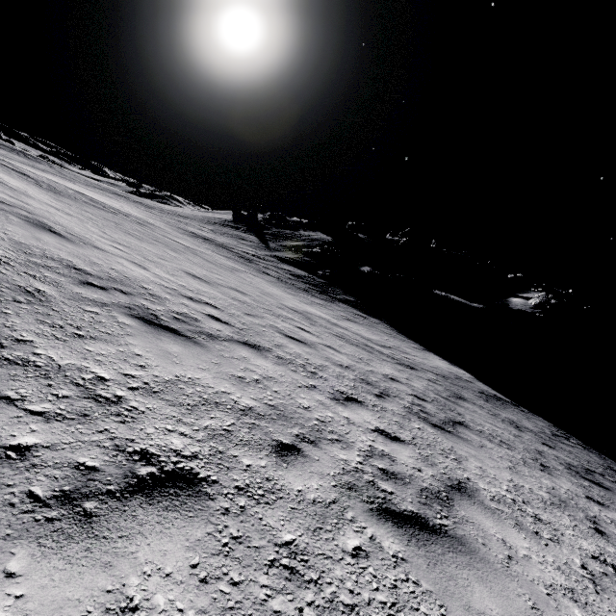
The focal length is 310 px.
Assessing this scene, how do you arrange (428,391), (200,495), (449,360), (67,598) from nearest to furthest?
(67,598) < (200,495) < (428,391) < (449,360)

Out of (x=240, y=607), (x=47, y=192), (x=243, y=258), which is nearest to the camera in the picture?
(x=240, y=607)

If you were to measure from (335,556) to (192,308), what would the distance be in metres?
5.37

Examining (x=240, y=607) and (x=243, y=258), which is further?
(x=243, y=258)

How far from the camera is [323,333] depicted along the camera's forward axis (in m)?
11.7

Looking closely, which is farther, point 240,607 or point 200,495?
point 200,495

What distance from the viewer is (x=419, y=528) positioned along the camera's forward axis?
295 centimetres

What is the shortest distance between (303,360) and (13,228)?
598cm

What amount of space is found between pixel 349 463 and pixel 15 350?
3415 mm

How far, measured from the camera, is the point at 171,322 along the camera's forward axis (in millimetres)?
5172

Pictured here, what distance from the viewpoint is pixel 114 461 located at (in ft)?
6.73

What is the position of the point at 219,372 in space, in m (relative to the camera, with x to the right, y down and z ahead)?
(-1.21, 0.88, 4.21)

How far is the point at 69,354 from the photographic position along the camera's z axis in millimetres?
2957

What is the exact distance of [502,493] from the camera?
484 centimetres

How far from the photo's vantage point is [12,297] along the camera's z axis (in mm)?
3439

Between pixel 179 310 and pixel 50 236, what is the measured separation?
3104mm

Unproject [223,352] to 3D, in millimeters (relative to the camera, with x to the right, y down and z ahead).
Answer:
(-1363, 724, 4984)

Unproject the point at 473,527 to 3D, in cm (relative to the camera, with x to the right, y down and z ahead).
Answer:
(184, 245, 343)

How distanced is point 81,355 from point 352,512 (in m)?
2.97

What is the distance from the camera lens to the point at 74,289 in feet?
14.8

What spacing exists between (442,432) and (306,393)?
11.3 ft

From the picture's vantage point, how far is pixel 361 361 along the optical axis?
9836 mm

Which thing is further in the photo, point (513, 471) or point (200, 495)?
point (513, 471)
